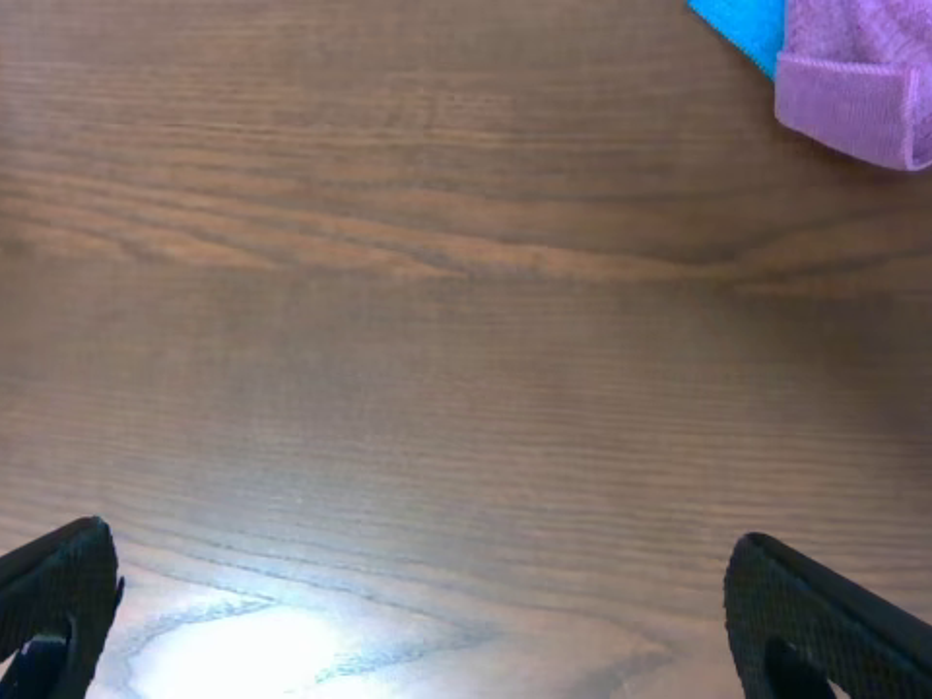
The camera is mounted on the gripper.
jaw alignment to the purple cloth at pixel (903, 70): 231 mm right; 67 mm up
the purple cloth at pixel (903, 70) along-axis distance ahead of gripper: 257 mm
